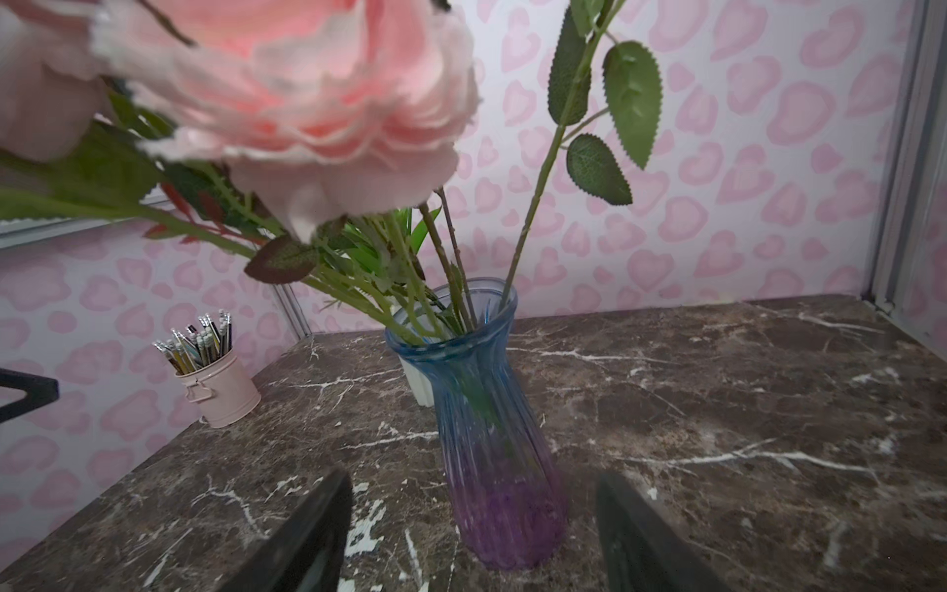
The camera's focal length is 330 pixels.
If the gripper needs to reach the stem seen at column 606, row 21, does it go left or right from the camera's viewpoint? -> right
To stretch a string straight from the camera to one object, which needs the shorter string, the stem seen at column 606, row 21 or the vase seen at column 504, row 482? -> the stem
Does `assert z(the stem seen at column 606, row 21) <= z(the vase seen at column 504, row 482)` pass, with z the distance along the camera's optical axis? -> yes
